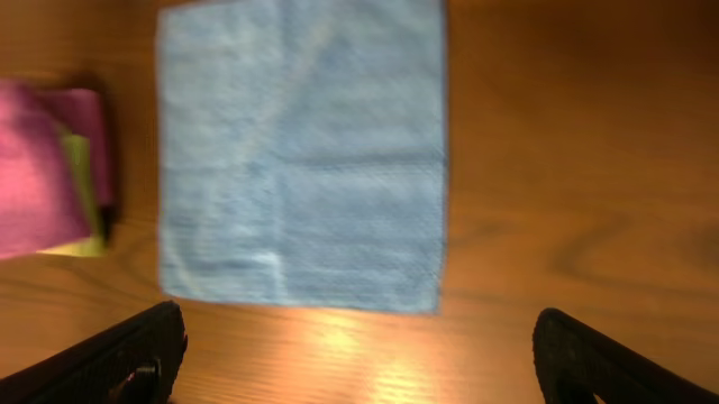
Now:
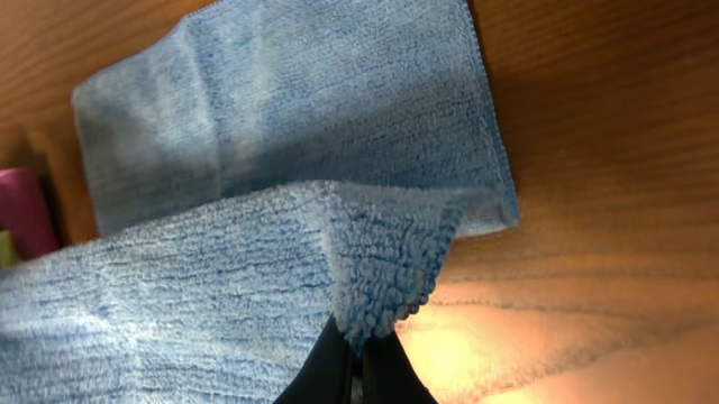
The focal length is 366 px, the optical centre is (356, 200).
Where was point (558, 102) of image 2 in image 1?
[462, 119]
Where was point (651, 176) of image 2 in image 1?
[493, 158]
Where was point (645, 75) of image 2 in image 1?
[497, 114]
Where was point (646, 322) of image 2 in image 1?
[482, 222]
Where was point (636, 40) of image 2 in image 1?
[496, 99]
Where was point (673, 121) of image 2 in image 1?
[504, 136]
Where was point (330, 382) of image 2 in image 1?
on the gripper
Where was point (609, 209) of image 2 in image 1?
[475, 170]
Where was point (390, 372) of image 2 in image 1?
on the gripper
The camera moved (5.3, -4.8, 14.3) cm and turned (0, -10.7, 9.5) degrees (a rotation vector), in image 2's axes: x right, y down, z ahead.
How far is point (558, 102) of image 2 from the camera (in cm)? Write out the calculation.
Same point in image 1: (462, 119)
Lens distortion: small
Corrected for the turn = (462, 119) rotated by (0, 10.7, -9.5) degrees = (524, 90)
Parallax in x = 524 − 558 = -34 px
Pixels from centre = 524 − 356 = 168 px
Depth = (focal length × move right − pixels from centre × move ahead) ÷ parallax = (366 × 5.3 − 168 × 14.3) ÷ (-34) = (1939.8 − 2402.4) ÷ (-34) = -462.6 ÷ (-34) = 13.6 cm
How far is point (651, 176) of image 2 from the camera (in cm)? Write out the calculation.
Same point in image 1: (493, 158)
Lens distortion: small
Corrected for the turn = (493, 158) rotated by (0, 10.7, -9.5) degrees = (567, 124)
Parallax in x = 567 − 651 = -84 px
Pixels from centre = 567 − 356 = 211 px
Depth = (focal length × move right − pixels from centre × move ahead) ÷ parallax = (366 × 5.3 − 211 × 14.3) ÷ (-84) = (1939.8 − 3017.3) ÷ (-84) = -1077.5 ÷ (-84) = 12.8 cm
